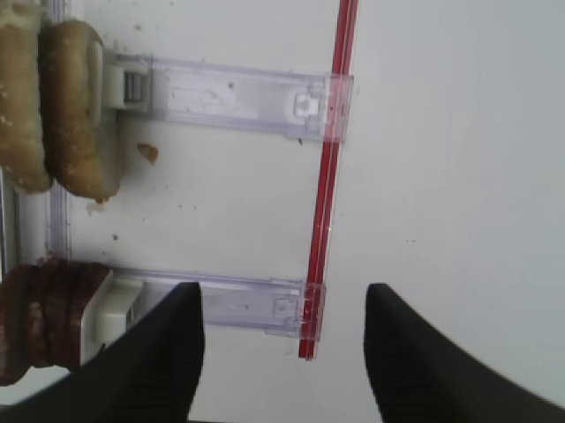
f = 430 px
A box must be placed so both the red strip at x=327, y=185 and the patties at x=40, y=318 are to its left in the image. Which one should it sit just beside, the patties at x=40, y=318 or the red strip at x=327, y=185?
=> The red strip.
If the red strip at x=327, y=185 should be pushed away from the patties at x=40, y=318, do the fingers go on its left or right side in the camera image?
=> Left.
